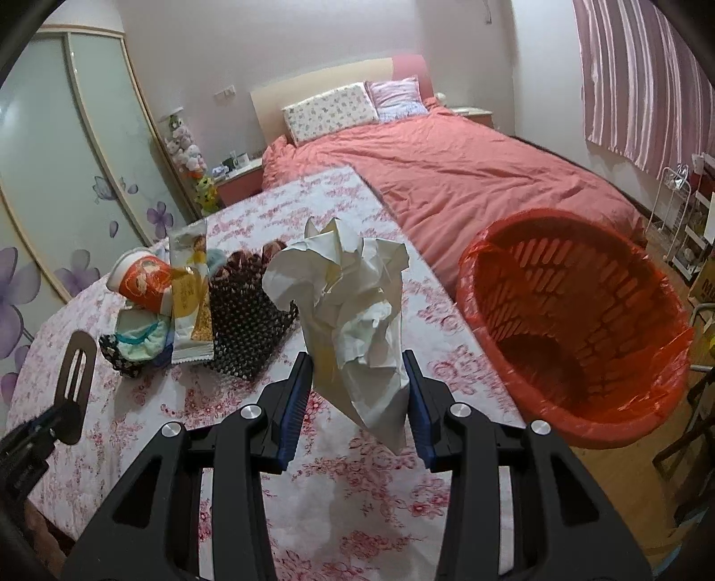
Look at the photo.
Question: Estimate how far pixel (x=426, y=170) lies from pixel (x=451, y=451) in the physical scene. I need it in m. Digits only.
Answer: 1.135

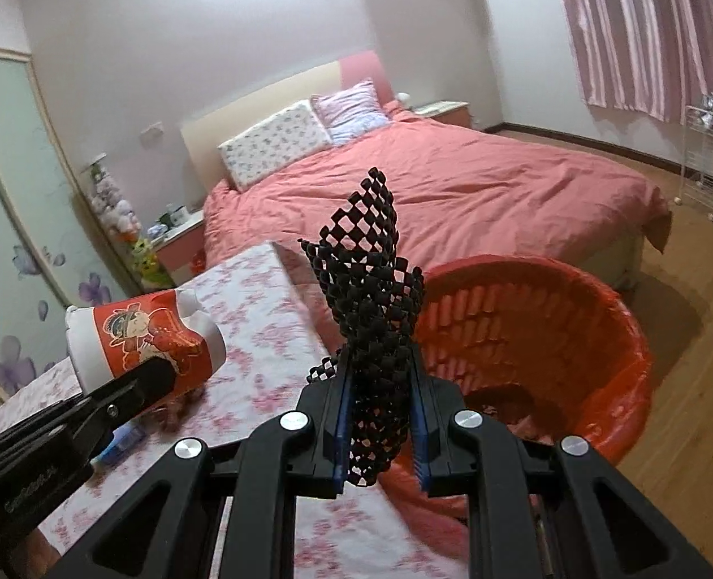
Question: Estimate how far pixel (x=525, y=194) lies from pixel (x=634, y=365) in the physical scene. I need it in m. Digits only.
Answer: 0.834

